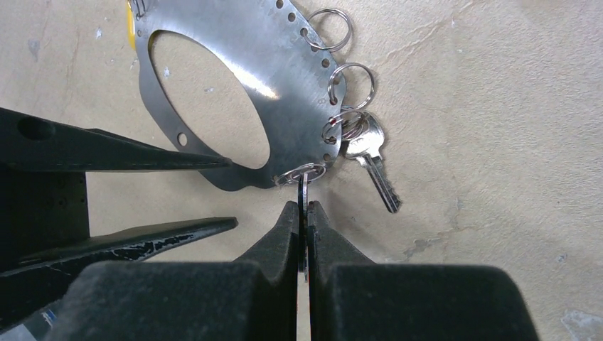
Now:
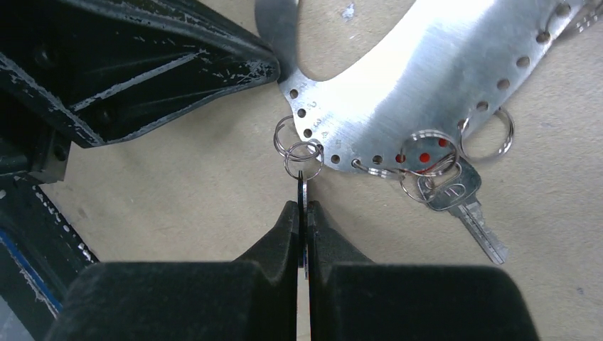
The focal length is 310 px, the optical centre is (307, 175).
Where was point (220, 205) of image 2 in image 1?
[140, 223]
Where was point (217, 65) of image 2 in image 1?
moved
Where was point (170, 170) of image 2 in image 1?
[107, 207]
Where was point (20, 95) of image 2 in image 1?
out of view
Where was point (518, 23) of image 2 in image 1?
[247, 49]
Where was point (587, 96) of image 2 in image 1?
[299, 81]
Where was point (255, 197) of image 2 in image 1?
[156, 210]
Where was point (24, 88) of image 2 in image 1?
out of view
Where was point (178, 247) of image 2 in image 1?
hidden
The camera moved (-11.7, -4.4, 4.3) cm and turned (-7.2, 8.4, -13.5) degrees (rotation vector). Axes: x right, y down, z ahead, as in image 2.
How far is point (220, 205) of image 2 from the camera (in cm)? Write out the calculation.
Same point in image 1: (140, 223)
Lens distortion: small
Corrected for the turn = (140, 223) rotated by (7.2, -8.4, 13.5) degrees = (74, 137)
Shift in x = 74 − 220 = -146 px
Pixels from centre = 74 − 307 = -233 px
Depth = (focal length × move right − pixels from centre × move ahead) ÷ shift = (310 × (-11.7) − (-233) × 4.3) ÷ (-146) = (-3627 − (-1001.9)) ÷ (-146) = -2625.1 ÷ (-146) = 18.0 cm
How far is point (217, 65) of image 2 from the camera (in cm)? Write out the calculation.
Same point in image 1: it moved, so can't triangulate
Depth ≈ 12.2 cm
